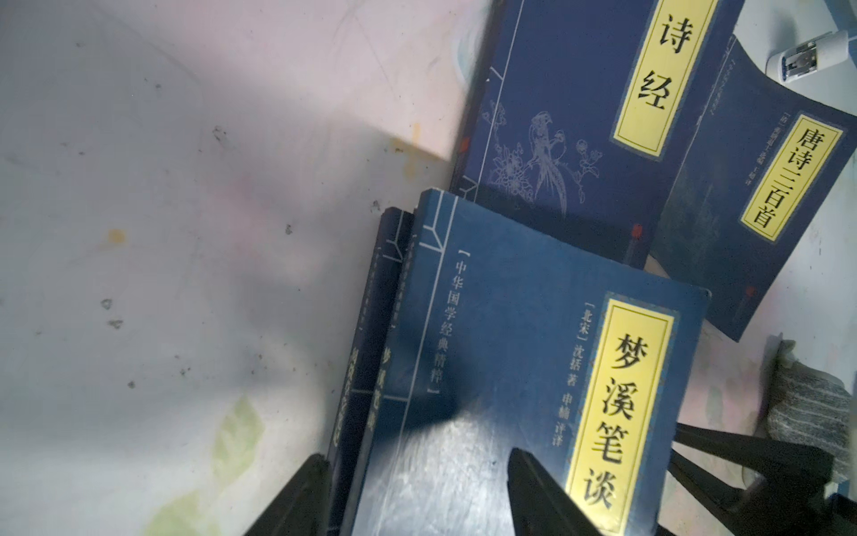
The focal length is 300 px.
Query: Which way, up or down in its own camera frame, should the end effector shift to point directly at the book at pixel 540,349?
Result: Up
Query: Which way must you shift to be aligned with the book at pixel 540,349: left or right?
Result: Right
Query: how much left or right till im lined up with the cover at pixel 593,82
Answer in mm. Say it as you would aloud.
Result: Right ninety-four millimetres
